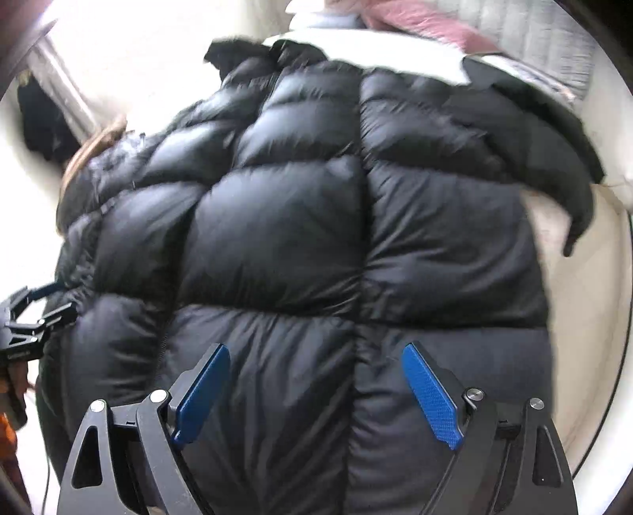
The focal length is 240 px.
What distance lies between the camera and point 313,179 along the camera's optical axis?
21.5 centimetres

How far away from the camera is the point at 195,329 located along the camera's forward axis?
0.186 metres

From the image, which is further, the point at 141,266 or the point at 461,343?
the point at 141,266

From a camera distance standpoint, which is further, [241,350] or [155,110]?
[155,110]

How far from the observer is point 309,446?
0.472 feet

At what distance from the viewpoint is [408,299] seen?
0.162m

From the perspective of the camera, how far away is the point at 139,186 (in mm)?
267

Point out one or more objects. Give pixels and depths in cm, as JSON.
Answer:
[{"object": "jacket", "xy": [297, 221], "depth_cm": 20.6}]

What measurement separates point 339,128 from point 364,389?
0.244 metres

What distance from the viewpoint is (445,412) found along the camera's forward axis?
65 millimetres

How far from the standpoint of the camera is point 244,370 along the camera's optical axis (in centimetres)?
16.2

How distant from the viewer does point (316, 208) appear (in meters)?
0.207

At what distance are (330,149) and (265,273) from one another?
13.9cm

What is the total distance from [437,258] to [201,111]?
1.410 feet

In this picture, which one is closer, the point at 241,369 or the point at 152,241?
the point at 241,369

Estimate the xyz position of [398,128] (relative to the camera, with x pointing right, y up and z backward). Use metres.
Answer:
(0.083, 0.151, -0.206)

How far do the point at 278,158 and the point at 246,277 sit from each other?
13.3cm

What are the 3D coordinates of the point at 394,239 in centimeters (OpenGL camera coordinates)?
(6.0, 2.9, -18.3)
